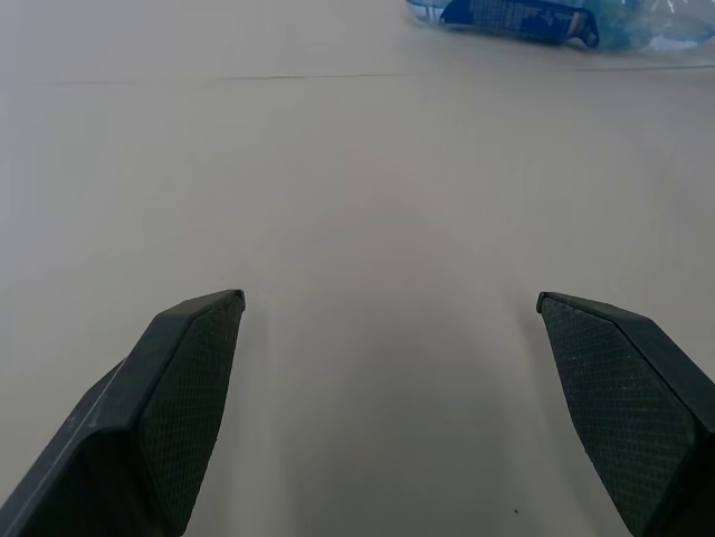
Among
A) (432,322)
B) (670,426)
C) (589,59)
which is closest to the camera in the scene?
(670,426)

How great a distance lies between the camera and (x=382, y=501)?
9.1 centimetres

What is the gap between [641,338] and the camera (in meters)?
0.070

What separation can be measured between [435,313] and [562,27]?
0.234 metres

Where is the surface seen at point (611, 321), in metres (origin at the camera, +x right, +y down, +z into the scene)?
(0.044, 0.009, 0.076)

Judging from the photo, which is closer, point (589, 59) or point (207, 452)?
point (207, 452)

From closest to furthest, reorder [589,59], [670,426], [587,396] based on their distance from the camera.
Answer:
[670,426] < [587,396] < [589,59]

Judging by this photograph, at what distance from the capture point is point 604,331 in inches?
3.01

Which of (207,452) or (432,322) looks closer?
(207,452)

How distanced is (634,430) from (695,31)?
0.283 meters

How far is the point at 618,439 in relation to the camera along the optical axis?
0.233ft

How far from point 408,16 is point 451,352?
27.0 centimetres

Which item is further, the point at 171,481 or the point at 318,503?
the point at 318,503

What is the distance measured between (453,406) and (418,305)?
31mm

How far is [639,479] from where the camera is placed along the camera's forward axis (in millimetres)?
66

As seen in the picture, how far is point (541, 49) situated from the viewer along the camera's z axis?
267 mm

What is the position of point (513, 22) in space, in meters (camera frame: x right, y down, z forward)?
(0.096, -0.151, 0.268)

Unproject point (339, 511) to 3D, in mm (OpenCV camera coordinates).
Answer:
(-3, 49, 88)

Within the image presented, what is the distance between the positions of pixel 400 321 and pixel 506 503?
49 mm

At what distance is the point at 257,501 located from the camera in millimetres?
89

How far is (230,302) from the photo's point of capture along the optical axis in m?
0.092

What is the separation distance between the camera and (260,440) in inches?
3.84
